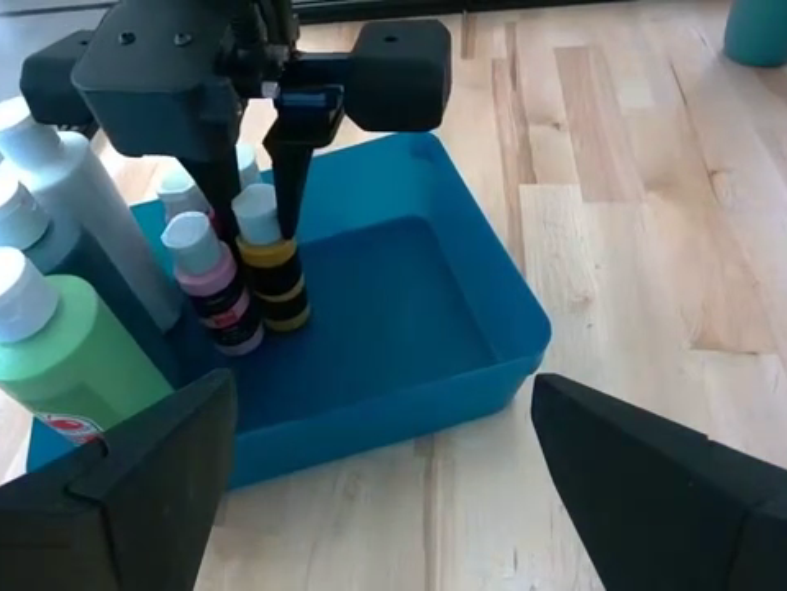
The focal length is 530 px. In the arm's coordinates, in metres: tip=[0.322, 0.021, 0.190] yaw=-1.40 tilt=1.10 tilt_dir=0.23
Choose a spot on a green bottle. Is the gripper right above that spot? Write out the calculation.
Green bottle: at (56, 352)
Spot straight below the gripper: below the picture
Offset right in the picture: about -0.117 m
Offset up in the picture: about 0.055 m
Picture right, in the arm's axes = (cos(yaw), sin(yaw)) = (cos(-1.40), sin(-1.40)) = (0.170, -0.985)
Picture up, in the arm's axes = (-sin(yaw), cos(yaw)) = (0.985, 0.170)
Move = offset right * picture right + offset up * picture up = -0.117 * (0.170, -0.985) + 0.055 * (0.985, 0.170) = (0.034, 0.125) m
New position = tip + move = (0.322, 0.021) + (0.034, 0.125) = (0.356, 0.146) m
Distance to move = sqrt(0.034^2 + 0.125^2) = 0.130 m
Lined up (within 0.02 m)? 0.130 >= 0.02, so no
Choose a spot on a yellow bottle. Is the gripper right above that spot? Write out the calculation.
Yellow bottle: at (271, 279)
Spot straight below the gripper: below the picture
Offset right in the picture: about -0.065 m
Offset up in the picture: about 0.159 m
Picture right, in the arm's axes = (cos(yaw), sin(yaw)) = (cos(-1.40), sin(-1.40)) = (0.170, -0.985)
Picture up, in the arm's axes = (-sin(yaw), cos(yaw)) = (0.985, 0.170)
Move = offset right * picture right + offset up * picture up = -0.065 * (0.170, -0.985) + 0.159 * (0.985, 0.170) = (0.146, 0.091) m
New position = tip + move = (0.322, 0.021) + (0.146, 0.091) = (0.468, 0.112) m
Distance to move = sqrt(0.146^2 + 0.091^2) = 0.172 m
Lined up (within 0.02 m)? 0.172 >= 0.02, so no
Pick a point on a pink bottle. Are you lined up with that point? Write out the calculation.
Pink bottle: at (205, 284)
Spot straight below the gripper: below the picture
Offset right in the picture: about -0.095 m
Offset up in the picture: about 0.141 m
Picture right, in the arm's axes = (cos(yaw), sin(yaw)) = (cos(-1.40), sin(-1.40)) = (0.170, -0.985)
Picture up, in the arm's axes = (-sin(yaw), cos(yaw)) = (0.985, 0.170)
Move = offset right * picture right + offset up * picture up = -0.095 * (0.170, -0.985) + 0.141 * (0.985, 0.170) = (0.123, 0.118) m
New position = tip + move = (0.322, 0.021) + (0.123, 0.118) = (0.445, 0.139) m
Distance to move = sqrt(0.123^2 + 0.118^2) = 0.170 m
Lined up (within 0.02 m)? 0.170 >= 0.02, so no
